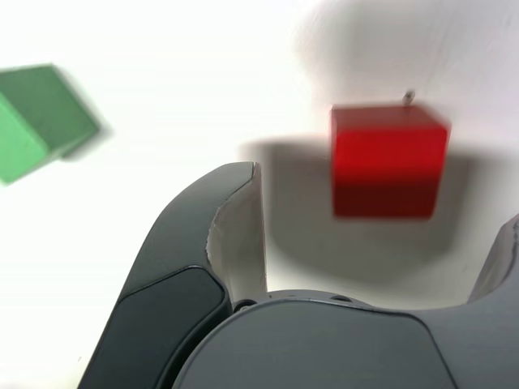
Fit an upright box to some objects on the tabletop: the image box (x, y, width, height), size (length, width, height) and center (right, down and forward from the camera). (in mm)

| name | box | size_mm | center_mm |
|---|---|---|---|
| red cube | [332, 105, 117, 114] | [41, 38, 40] | [52, -17, 140] |

